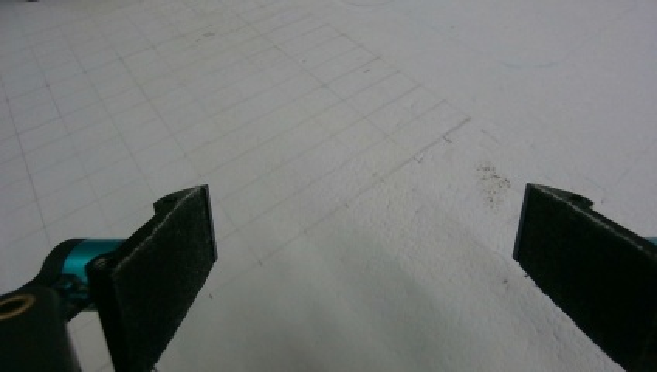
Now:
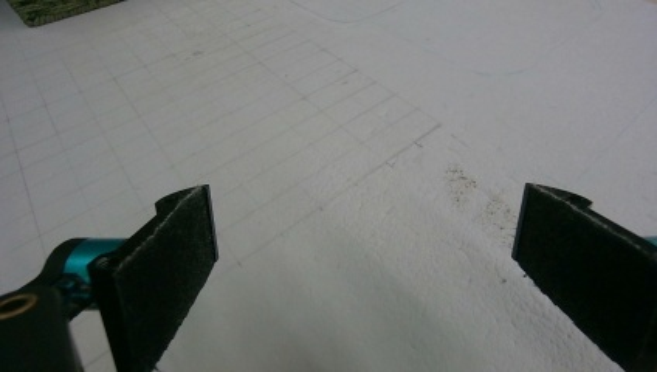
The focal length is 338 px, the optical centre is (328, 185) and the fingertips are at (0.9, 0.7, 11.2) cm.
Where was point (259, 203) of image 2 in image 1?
[280, 198]
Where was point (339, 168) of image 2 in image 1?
[364, 162]
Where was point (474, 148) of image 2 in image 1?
[507, 144]
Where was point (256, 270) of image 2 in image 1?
[277, 269]
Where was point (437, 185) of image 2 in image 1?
[469, 183]
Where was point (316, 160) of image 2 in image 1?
[340, 153]
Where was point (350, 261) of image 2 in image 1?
[380, 263]
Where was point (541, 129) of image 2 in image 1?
[576, 126]
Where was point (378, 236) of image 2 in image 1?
[408, 236]
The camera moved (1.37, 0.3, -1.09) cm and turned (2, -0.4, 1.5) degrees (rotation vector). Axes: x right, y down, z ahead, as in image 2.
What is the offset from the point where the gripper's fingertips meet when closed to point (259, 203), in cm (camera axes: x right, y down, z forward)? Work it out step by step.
Same point in image 1: (280, 198)
Lens distortion: small
Without the rotation = (280, 198) rotated by (-2, 0.4, -1.5) degrees = (283, 211)
Shift in x = 283 - 259 = 24 px
Pixels from centre = 283 - 328 = -45 px
Depth = (focal length * move right - pixels from centre * move ahead) / shift = (338 * 1.37 - (-45) * (-1.09)) / 24 = (463.06 - 49.05) / 24 = 414.01 / 24 = 17.3 cm
Right of the camera = (x - centre x) * depth / focal length = (259 - 328) * 17.3 / 338 = -3.5 cm
Down from the camera = (y - centre y) * depth / focal length = (203 - 185) * 17.3 / 338 = 0.9 cm
From the fingertips = (right, down, depth) - fingertips = (-3.5, 0.9, 17.3) - (0.9, 0.7, 11.2) = (-4.4, 0.2, 6.1) cm
Is that point where the fingertips would close? no
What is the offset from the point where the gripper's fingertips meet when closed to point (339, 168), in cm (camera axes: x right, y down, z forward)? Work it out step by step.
Same point in image 1: (364, 162)
Lens distortion: small
Without the rotation = (364, 162) rotated by (-2, 0.4, -1.5) degrees = (366, 173)
Shift in x = 366 - 339 = 27 px
Pixels from centre = 366 - 328 = 38 px
Depth = (focal length * move right - pixels from centre * move ahead) / shift = (338 * 1.37 - 38 * (-1.09)) / 27 = (463.06 - (-41.42)) / 27 = 504.48 / 27 = 18.7 cm
Right of the camera = (x - centre x) * depth / focal length = (339 - 328) * 18.7 / 338 = 0.6 cm
Down from the camera = (y - centre y) * depth / focal length = (168 - 185) * 18.7 / 338 = -0.9 cm
From the fingertips = (right, down, depth) - fingertips = (0.6, -0.9, 18.7) - (0.9, 0.7, 11.2) = (-0.3, -1.6, 7.5) cm
Is that point where the fingertips would close? no
